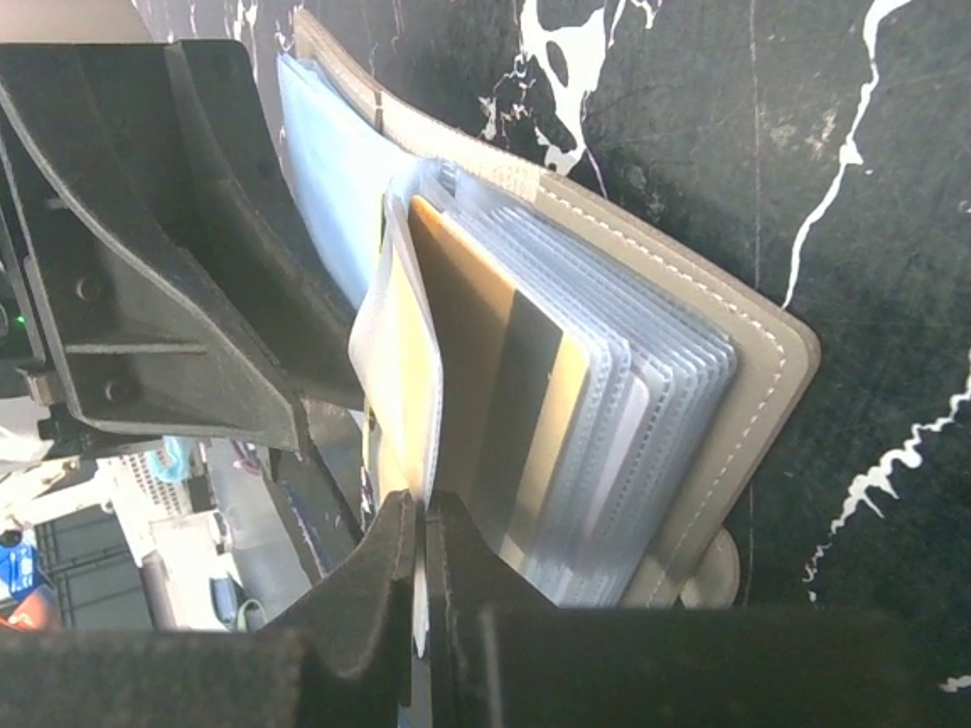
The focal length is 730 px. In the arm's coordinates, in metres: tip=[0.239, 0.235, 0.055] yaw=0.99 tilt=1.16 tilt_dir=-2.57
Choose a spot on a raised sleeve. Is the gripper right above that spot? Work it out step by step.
Raised sleeve: at (398, 363)
Spot straight below the gripper: (577, 447)
Gap right in the picture ≈ -0.005 m
Gap up in the picture ≈ 0.028 m
Picture right, in the arm's axes = (cos(yaw), sin(yaw)) = (cos(0.99), sin(0.99)) = (0.549, 0.836)
Picture up, in the arm's axes = (-sin(yaw), cos(yaw)) = (-0.836, 0.549)
Move = gap right × picture right + gap up × picture up = -0.005 × (0.549, 0.836) + 0.028 × (-0.836, 0.549) = (-0.026, 0.011) m
New position = tip + move = (0.239, 0.235) + (-0.026, 0.011) = (0.213, 0.246) m
Distance to move = √((-0.026)² + 0.011²) = 0.028 m
Lined up (within 0.02 m)? 0.028 ≥ 0.02, so no
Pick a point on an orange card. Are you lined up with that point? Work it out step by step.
Orange card: at (469, 321)
Spot straight below the gripper: (577, 447)
Gap right in the picture ≈ 0.002 m
Gap up in the picture ≈ 0.036 m
Picture right, in the arm's axes = (cos(yaw), sin(yaw)) = (cos(0.99), sin(0.99)) = (0.549, 0.836)
Picture up, in the arm's axes = (-sin(yaw), cos(yaw)) = (-0.836, 0.549)
Move = gap right × picture right + gap up × picture up = 0.002 × (0.549, 0.836) + 0.036 × (-0.836, 0.549) = (-0.029, 0.021) m
New position = tip + move = (0.239, 0.235) + (-0.029, 0.021) = (0.210, 0.256) m
Distance to move = √((-0.029)² + 0.021²) = 0.036 m
Lined up (within 0.02 m)? 0.036 ≥ 0.02, so no
